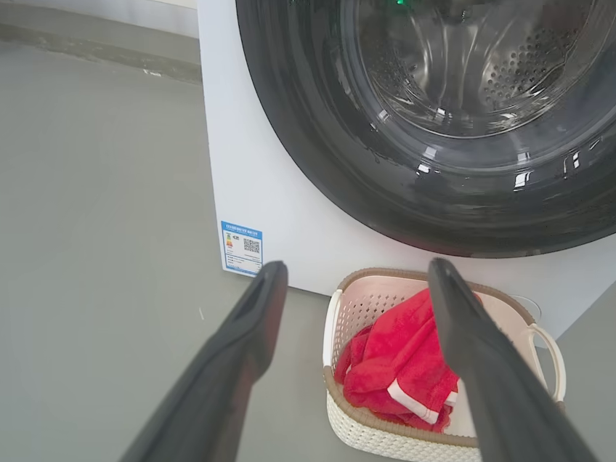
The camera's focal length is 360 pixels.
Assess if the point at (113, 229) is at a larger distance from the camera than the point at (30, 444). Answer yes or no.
Yes.
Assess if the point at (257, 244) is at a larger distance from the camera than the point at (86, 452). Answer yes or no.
Yes.
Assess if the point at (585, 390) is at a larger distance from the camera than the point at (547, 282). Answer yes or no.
Yes.
